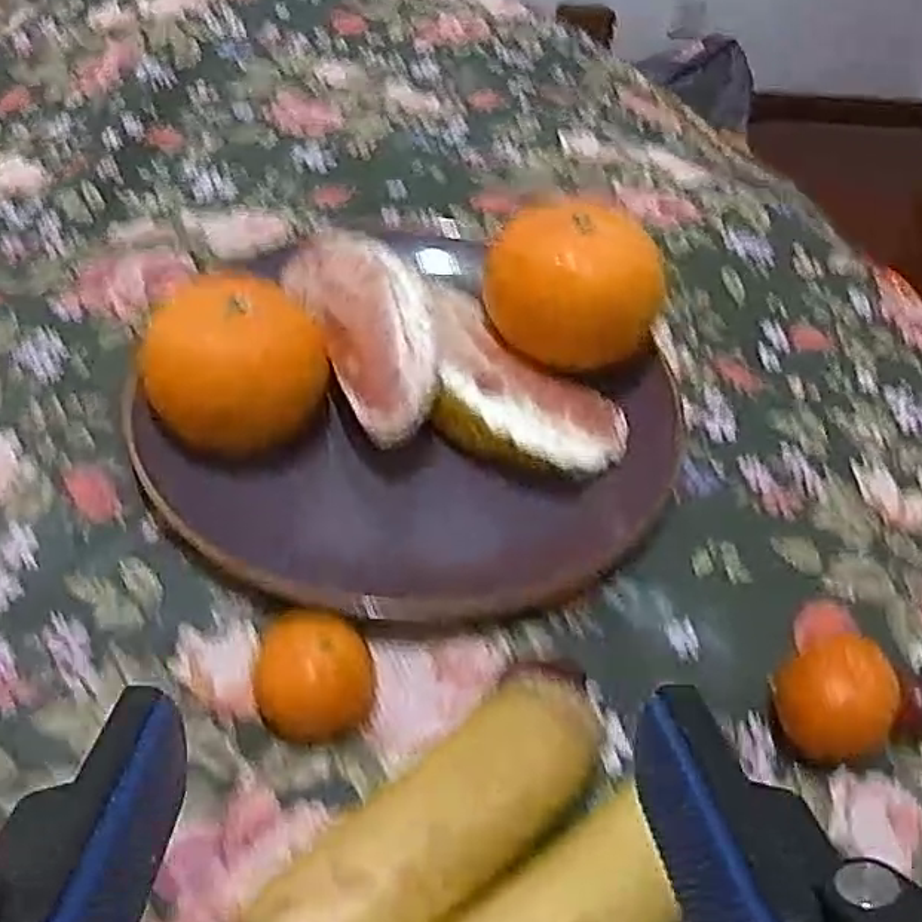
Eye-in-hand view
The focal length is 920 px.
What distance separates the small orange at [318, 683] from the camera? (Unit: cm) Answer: It's roughly 23.0 cm from the lens.
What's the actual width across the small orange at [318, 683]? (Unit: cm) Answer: That'd be about 3.2 cm.
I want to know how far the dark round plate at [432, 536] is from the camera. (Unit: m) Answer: 0.292 m.
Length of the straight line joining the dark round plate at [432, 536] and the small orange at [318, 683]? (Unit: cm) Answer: 7.7 cm or so.
